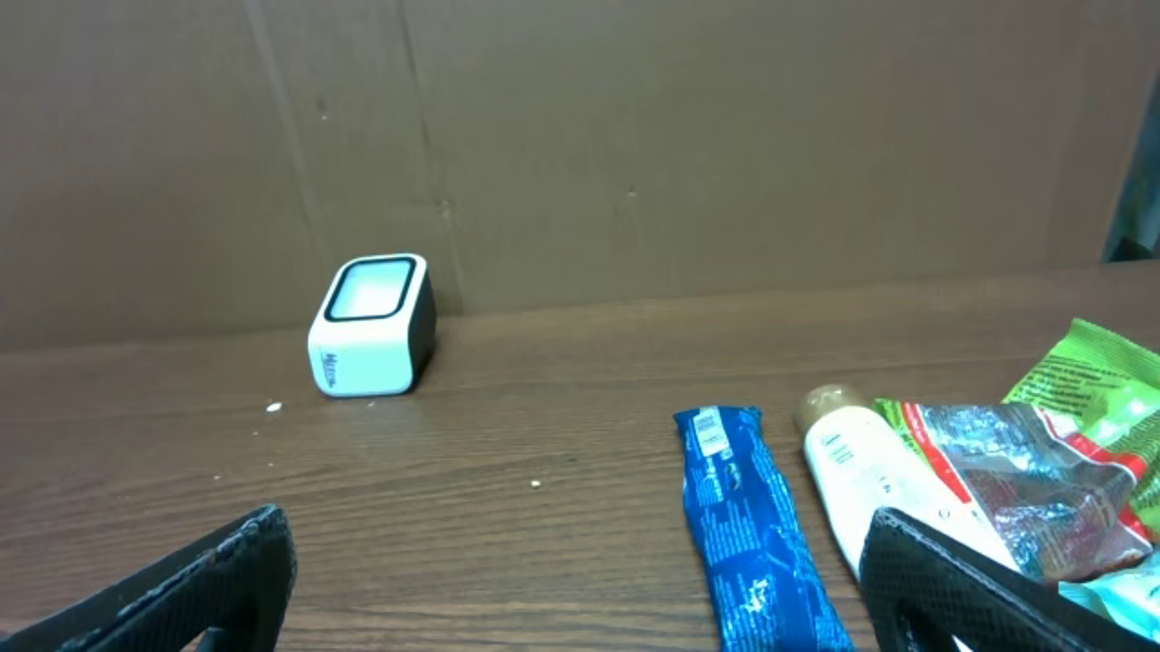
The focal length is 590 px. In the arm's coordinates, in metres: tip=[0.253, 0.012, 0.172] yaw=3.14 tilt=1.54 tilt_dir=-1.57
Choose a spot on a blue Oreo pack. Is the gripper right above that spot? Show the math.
Blue Oreo pack: pixel (767, 591)
Spot straight below the gripper: below the picture
Error right in the picture: about 0.068 m
Error up in the picture: about 0.108 m
Picture right, in the arm's axes = (cos(yaw), sin(yaw)) = (cos(3.14), sin(3.14)) = (-1.000, 0.002)
Picture up, in the arm's axes = (-sin(yaw), cos(yaw)) = (-0.002, -1.000)
Move = error right * picture right + error up * picture up = 0.068 * (-1.000, 0.002) + 0.108 * (-0.002, -1.000) = (-0.068, -0.108) m
Target = tip + move = (0.253, 0.012) + (-0.068, -0.108) = (0.185, -0.096) m
Length of the move = sqrt((-0.068)^2 + (-0.108)^2) = 0.128 m
Lined up (within 0.02 m)? 0.128 >= 0.02, so no
